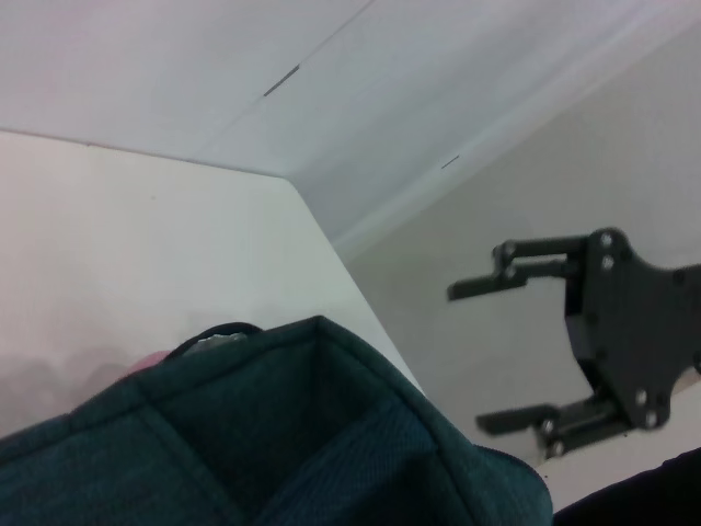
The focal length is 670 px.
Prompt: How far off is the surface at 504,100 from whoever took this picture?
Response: 105.2 centimeters.

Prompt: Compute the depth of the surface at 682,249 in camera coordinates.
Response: 138.7 centimeters.

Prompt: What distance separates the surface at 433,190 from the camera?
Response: 136.4 centimeters.

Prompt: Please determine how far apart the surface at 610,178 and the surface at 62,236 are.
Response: 121.8 centimeters.

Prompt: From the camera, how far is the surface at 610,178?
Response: 139.4 centimeters.

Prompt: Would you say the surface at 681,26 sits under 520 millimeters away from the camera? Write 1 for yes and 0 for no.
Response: 0

